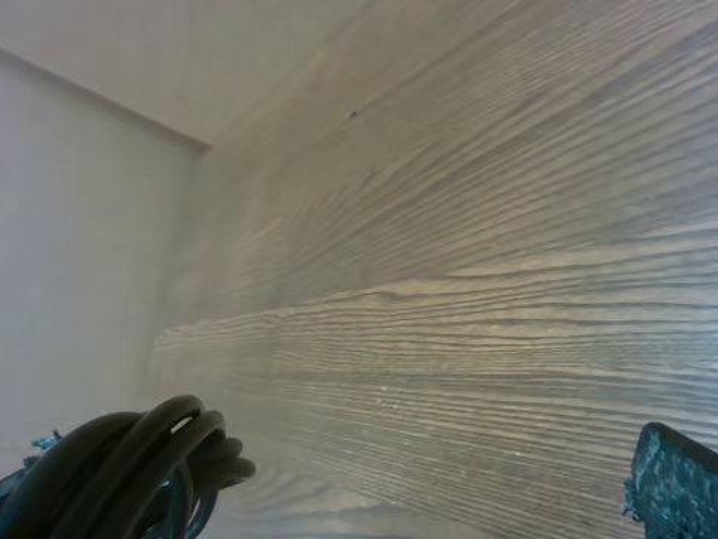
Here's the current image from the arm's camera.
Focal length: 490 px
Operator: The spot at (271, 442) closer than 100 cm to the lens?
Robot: yep
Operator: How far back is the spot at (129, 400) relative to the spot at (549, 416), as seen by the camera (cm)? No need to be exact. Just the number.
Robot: 65
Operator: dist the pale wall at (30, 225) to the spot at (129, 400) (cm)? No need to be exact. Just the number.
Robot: 34
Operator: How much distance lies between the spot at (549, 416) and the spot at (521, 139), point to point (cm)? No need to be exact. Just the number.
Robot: 18
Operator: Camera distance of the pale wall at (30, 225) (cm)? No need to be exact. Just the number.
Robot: 87
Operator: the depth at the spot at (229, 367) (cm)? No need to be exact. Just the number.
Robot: 63
